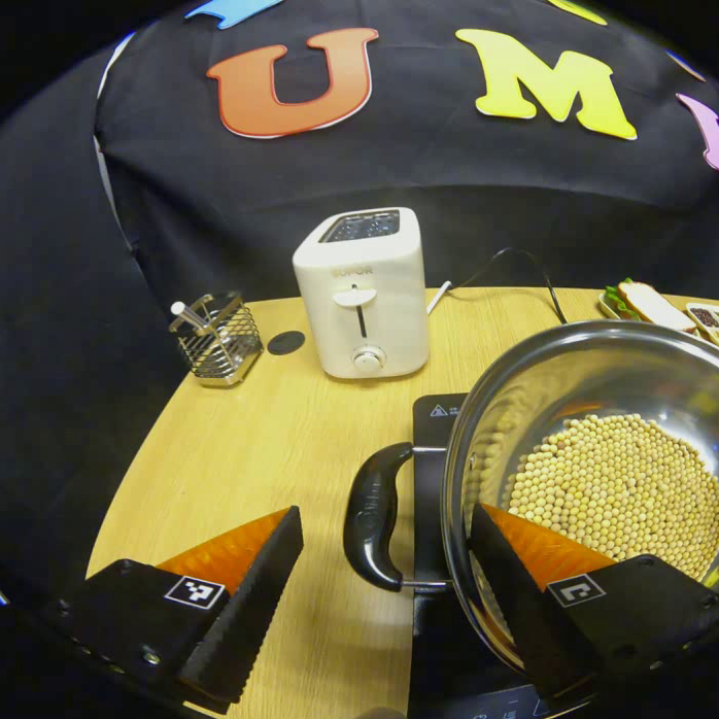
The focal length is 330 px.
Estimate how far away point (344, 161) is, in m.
0.407
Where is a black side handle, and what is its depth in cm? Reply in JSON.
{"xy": [369, 549], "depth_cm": 12.4}
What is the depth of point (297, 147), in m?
0.382
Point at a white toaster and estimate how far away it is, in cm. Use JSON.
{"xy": [360, 274], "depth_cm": 25.8}
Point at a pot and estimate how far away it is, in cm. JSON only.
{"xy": [588, 367], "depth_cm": 20.3}
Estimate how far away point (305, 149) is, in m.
0.386
